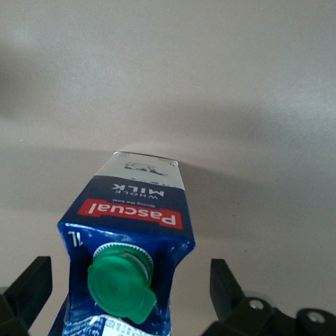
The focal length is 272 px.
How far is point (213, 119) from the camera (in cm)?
30.3
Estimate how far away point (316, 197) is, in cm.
32.1
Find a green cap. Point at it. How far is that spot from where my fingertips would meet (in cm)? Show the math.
Where the fingertips would meet: at (131, 273), depth ≈ 16.4 cm
Green cap: at (124, 286), depth ≈ 12.4 cm
Forward = object depth - fingertip depth = 12.4 - 16.4 = -4.0 cm
Right of the fingertips ≈ 0.0 cm
Down from the fingertips ≈ -0.9 cm
Total distance = sqrt(forward^2 + right^2 + down^2) = sqrt((-4.0)^2 + 0.0^2 + (-0.9)^2) = 4.1 cm
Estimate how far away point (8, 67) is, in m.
0.298
